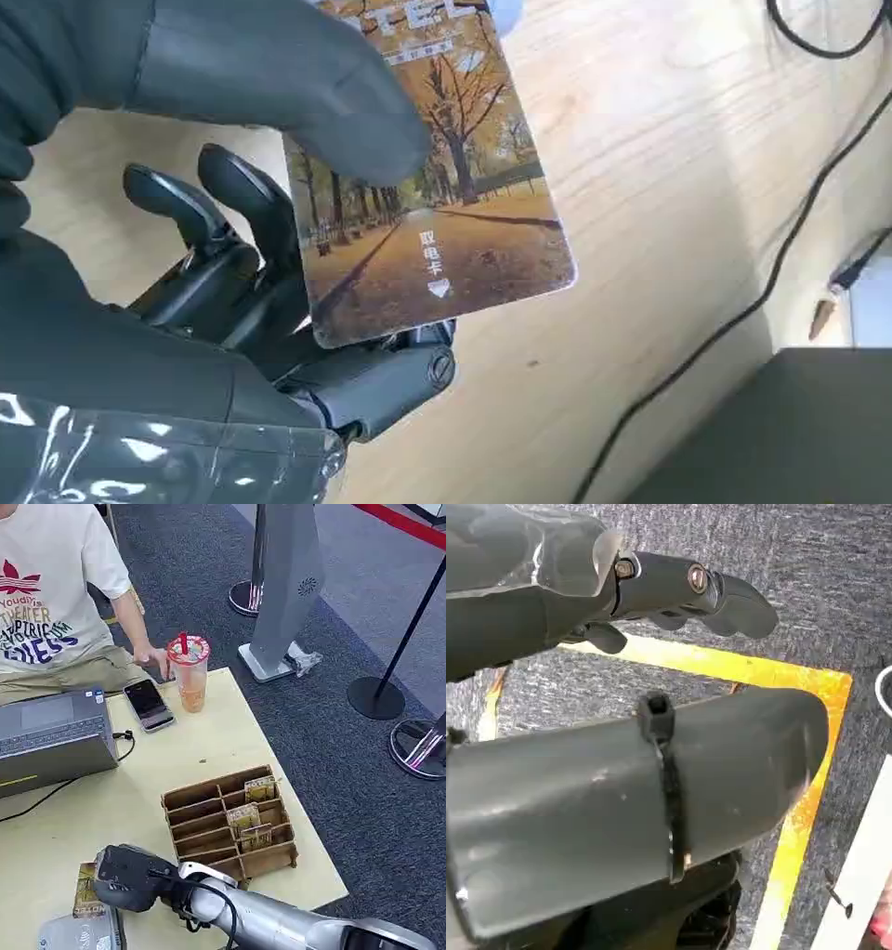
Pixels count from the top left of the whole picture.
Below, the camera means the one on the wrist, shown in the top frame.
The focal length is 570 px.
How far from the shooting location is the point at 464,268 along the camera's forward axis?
0.388 feet

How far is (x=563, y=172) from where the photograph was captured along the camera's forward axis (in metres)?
0.272

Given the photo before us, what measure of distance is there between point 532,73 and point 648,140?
3.43 inches

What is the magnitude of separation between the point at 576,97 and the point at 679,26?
81 mm

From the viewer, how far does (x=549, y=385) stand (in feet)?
0.961

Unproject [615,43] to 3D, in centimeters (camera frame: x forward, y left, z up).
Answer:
(27.5, -8.1, 10.1)

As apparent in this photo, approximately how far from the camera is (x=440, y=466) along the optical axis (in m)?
0.262

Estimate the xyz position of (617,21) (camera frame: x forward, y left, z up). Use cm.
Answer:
(27.4, -8.2, 11.1)

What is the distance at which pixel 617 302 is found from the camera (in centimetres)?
31.1

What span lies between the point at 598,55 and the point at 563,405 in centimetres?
17.8

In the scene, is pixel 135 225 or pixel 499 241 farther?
pixel 135 225

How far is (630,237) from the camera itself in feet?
1.009

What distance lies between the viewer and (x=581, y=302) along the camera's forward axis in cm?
29.5

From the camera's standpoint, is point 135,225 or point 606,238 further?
point 606,238

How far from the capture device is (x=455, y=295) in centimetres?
11.7

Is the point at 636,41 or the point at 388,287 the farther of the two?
the point at 636,41

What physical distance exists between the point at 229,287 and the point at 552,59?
0.181m

